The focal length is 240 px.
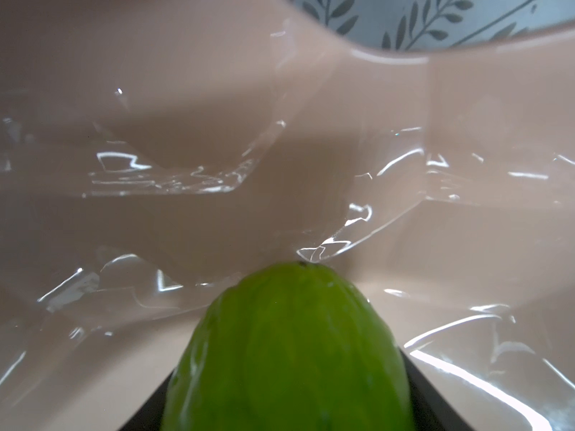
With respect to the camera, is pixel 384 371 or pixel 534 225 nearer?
pixel 384 371

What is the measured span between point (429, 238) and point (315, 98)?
0.061m

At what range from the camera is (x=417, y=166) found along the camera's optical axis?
0.260 feet

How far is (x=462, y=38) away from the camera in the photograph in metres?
0.093

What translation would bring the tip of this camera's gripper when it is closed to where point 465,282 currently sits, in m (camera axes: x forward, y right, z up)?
(0.001, 0.070, 0.026)

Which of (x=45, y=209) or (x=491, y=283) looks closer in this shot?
(x=45, y=209)

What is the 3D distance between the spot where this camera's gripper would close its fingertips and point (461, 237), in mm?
77

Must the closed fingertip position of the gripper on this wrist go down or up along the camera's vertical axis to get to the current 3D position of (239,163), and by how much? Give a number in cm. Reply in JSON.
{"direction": "up", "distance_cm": 6.5}

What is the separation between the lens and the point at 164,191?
0.074 metres

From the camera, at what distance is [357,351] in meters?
0.063

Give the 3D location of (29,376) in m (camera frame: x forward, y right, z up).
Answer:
(0.092, -0.096, -0.056)

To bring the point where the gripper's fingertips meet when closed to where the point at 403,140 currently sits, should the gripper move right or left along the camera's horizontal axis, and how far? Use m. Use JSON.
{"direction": "right", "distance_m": 0.037}

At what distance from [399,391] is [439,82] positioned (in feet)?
0.320

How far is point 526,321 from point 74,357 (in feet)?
0.615

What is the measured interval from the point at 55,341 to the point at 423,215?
5.55 inches

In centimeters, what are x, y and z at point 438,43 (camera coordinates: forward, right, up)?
(9.2, 5.8, 6.2)

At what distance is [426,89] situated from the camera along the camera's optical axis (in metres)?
0.088

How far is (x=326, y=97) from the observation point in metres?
0.077

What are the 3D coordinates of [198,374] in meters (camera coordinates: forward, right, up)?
(0.063, -0.023, -0.038)

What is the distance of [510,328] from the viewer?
10.4cm

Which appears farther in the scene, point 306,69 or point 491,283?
point 491,283

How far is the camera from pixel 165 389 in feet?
0.219

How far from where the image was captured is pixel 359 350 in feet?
0.207

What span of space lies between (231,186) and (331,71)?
4.8 centimetres
